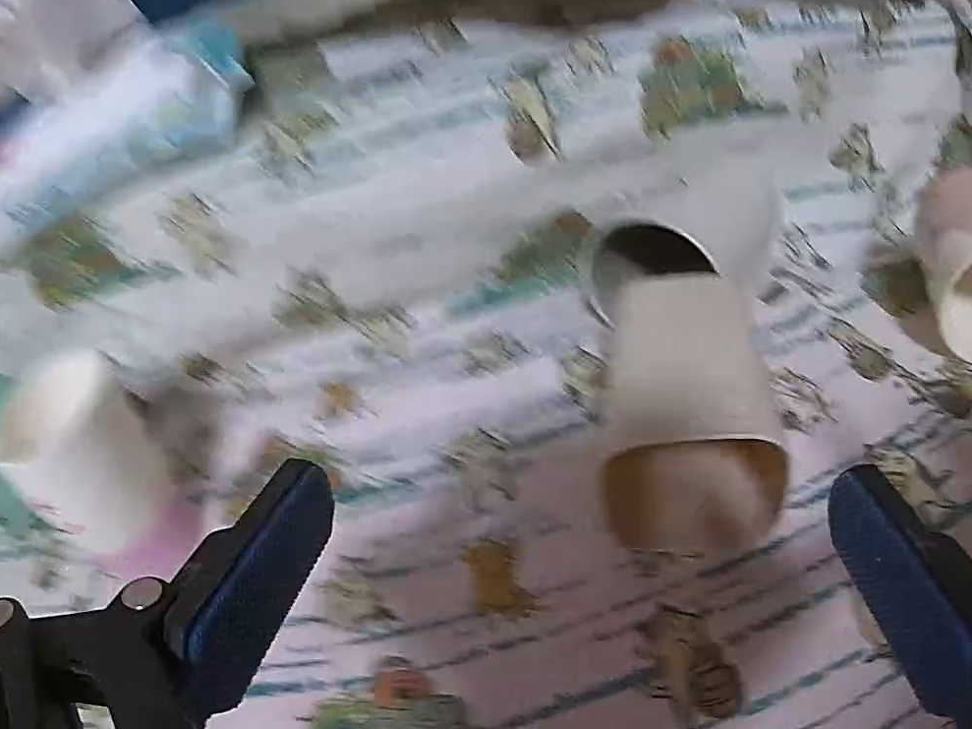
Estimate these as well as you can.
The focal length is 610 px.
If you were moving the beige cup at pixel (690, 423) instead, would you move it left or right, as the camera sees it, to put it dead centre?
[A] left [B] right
[A] left

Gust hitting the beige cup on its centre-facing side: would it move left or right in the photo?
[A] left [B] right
[B] right

